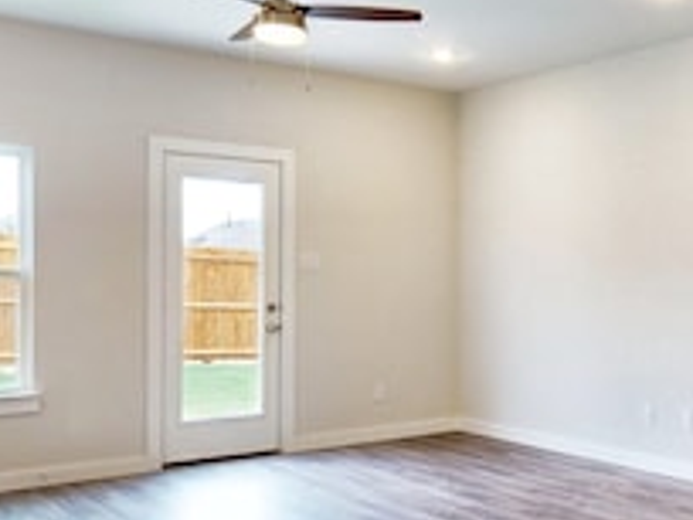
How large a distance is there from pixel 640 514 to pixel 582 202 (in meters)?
2.37

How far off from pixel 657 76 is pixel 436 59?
1.52 metres

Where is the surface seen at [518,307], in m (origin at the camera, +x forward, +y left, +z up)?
(7.00, -1.31, -0.36)

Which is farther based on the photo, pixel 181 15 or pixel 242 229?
pixel 242 229

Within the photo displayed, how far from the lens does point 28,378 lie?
6142mm

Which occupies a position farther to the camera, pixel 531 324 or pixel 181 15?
pixel 531 324

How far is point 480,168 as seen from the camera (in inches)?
291

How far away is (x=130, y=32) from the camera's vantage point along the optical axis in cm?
618

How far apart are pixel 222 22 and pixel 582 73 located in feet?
7.81

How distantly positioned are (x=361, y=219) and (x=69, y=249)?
206 centimetres

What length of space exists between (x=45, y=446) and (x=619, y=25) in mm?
4230

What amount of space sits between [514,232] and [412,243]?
86 cm

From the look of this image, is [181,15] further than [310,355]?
No

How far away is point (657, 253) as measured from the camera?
5754 mm

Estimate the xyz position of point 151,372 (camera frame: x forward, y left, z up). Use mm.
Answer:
(6430, 1176, -717)

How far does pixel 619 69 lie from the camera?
605cm

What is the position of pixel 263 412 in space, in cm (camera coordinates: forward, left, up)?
(685, 52, -106)

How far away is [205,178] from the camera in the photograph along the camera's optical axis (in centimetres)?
669

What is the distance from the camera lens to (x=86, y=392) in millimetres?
6261

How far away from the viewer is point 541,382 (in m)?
6.76

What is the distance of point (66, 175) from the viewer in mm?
6205
